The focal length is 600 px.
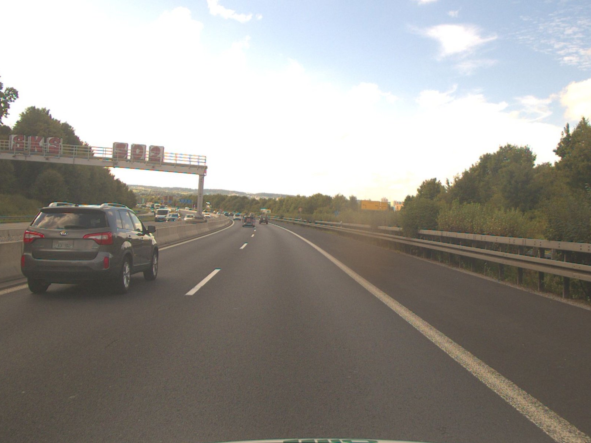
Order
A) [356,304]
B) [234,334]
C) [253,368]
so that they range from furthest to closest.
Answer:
[356,304] → [234,334] → [253,368]

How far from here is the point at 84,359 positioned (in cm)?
650

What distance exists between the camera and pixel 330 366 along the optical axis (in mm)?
6288

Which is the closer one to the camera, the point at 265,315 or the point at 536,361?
the point at 536,361

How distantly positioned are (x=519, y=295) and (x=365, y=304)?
3.85 metres

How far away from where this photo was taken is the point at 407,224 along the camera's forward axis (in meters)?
28.3

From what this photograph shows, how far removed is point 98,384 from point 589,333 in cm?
660

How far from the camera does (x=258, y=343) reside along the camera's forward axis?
24.0 ft

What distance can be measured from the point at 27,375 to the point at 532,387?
15.8 ft

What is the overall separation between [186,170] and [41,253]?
55111 millimetres

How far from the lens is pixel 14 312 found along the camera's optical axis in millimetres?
9662

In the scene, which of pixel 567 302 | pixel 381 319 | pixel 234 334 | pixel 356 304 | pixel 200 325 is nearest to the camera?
pixel 234 334

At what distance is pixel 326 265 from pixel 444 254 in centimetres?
682

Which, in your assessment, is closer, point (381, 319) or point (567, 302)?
point (381, 319)

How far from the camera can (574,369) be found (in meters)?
6.29

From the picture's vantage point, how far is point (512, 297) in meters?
12.2

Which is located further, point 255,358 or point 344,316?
point 344,316

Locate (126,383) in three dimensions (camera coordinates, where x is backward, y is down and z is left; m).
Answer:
(-5.55, 1.43, 1.57)

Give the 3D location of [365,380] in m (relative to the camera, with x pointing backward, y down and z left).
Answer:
(-5.78, 1.46, -0.68)

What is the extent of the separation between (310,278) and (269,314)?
591 centimetres

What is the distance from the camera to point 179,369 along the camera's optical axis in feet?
19.9

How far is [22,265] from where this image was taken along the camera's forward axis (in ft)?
30.5

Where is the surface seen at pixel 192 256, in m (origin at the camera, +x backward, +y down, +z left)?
(-23.72, 1.30, 4.10)
